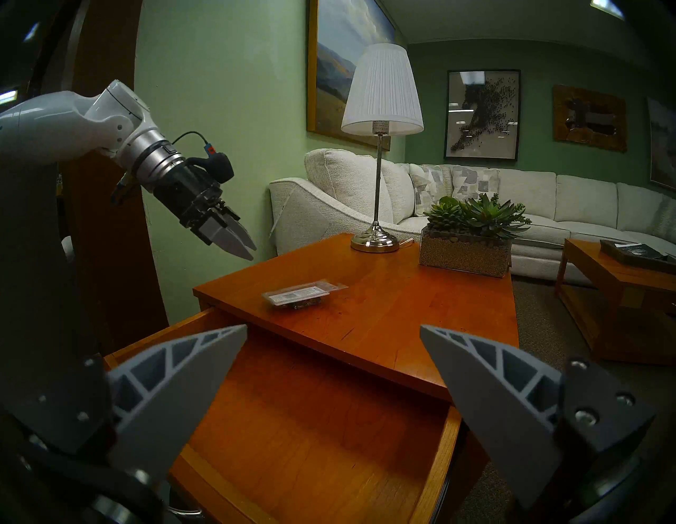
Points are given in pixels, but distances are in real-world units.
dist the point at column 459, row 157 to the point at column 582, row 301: 7ft.
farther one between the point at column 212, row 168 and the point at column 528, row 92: The point at column 528, row 92.
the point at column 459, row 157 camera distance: 9ft.
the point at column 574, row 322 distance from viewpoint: 4ft.
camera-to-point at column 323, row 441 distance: 1ft.
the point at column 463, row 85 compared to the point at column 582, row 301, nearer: The point at column 582, row 301.
